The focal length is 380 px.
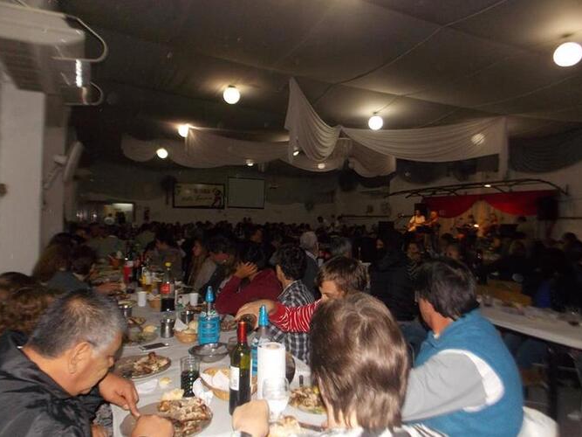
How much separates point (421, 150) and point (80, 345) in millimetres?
5455

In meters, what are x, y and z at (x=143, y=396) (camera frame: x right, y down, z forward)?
(-0.74, 0.89, 1.92)

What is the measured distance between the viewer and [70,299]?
1.41 metres

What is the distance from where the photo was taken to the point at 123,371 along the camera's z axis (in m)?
2.12

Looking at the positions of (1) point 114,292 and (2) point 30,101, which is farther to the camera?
(1) point 114,292

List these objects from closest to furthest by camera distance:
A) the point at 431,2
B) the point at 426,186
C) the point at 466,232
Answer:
1. the point at 431,2
2. the point at 466,232
3. the point at 426,186

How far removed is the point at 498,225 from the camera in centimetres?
1012

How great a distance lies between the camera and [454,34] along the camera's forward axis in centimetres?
373

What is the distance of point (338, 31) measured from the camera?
3.73m

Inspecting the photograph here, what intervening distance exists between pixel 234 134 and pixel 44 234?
3.92 m

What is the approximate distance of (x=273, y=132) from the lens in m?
7.95

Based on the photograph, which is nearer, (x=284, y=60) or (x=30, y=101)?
(x=30, y=101)

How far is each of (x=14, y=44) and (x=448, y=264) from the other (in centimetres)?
325

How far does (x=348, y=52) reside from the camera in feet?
13.7

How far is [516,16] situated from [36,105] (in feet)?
15.2

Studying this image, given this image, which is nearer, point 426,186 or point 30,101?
point 30,101

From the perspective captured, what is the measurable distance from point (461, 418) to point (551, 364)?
248cm

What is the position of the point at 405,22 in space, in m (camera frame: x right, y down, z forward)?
(1.09, -1.86, 3.56)

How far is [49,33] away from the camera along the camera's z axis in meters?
2.60

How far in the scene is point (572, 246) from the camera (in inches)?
190

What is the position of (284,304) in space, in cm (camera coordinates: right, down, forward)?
(-5, 62, 272)

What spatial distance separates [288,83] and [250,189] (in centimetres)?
1192

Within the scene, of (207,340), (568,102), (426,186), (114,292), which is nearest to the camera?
(207,340)
